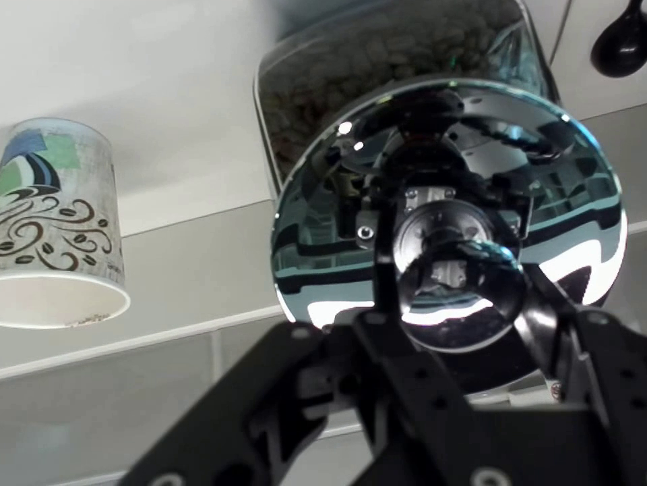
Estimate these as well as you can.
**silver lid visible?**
yep

